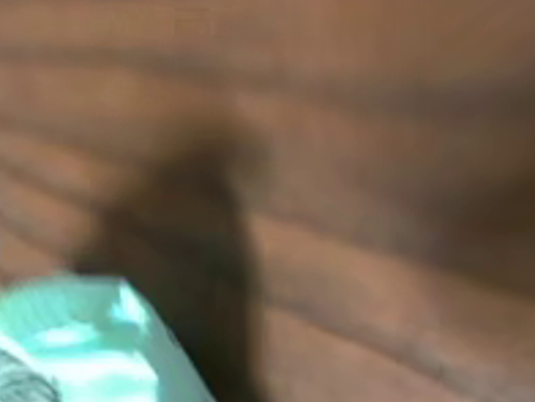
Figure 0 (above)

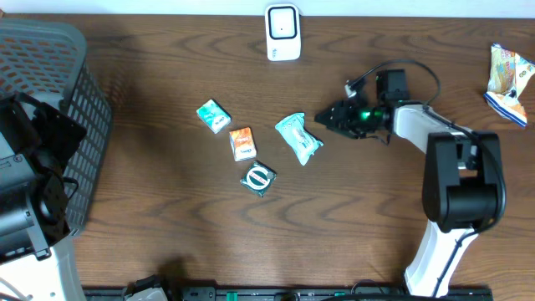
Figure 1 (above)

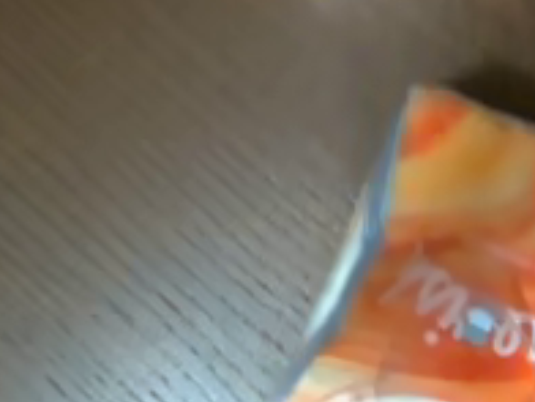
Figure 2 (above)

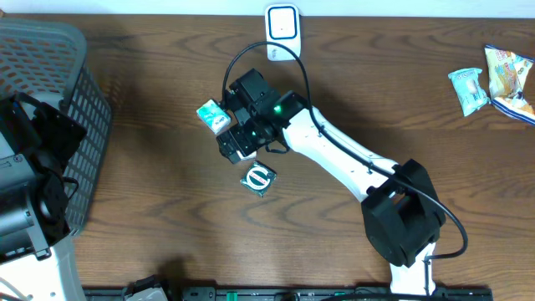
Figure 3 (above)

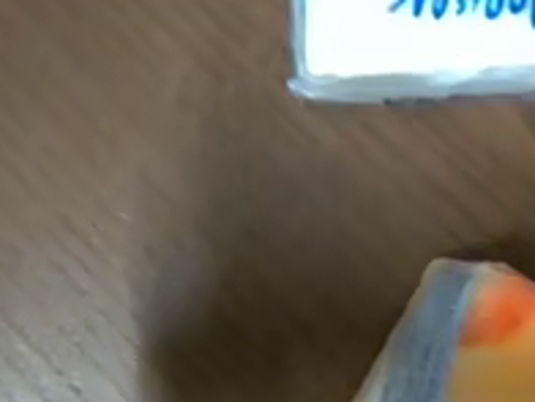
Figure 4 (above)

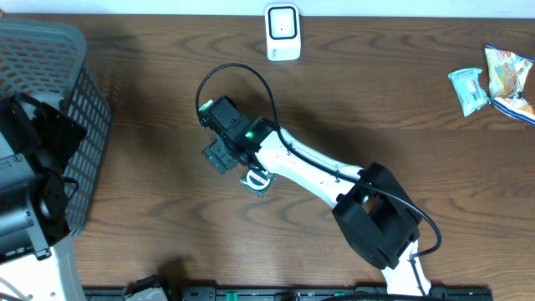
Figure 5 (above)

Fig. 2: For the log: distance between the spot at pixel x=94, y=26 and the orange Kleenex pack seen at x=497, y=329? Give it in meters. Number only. 0.110
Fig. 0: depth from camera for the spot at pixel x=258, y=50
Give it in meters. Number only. 0.129
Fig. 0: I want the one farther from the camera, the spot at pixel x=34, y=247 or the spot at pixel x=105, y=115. spot at pixel x=34, y=247
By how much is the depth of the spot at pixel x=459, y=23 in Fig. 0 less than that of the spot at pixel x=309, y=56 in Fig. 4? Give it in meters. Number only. 0.028
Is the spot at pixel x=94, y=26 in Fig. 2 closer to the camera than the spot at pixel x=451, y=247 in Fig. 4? no
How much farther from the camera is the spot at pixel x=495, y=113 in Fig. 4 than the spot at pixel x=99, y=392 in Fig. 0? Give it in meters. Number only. 0.021
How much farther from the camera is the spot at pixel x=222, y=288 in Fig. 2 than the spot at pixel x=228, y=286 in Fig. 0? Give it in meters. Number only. 0.047
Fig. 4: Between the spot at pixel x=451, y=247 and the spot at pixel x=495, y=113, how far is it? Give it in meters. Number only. 0.024
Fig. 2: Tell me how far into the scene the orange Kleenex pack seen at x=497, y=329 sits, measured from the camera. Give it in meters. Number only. 0.144
